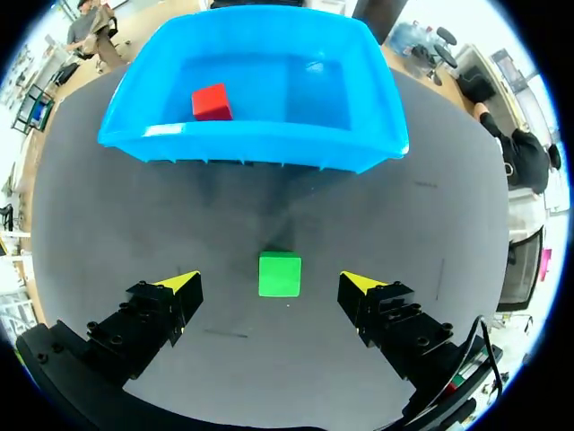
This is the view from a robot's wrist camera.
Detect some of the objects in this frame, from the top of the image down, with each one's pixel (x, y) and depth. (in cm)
blue plastic bin: [305, 86]; 17.2 cm
red cube: [209, 103]; 13.6 cm
green cube: [280, 272]; 12.8 cm

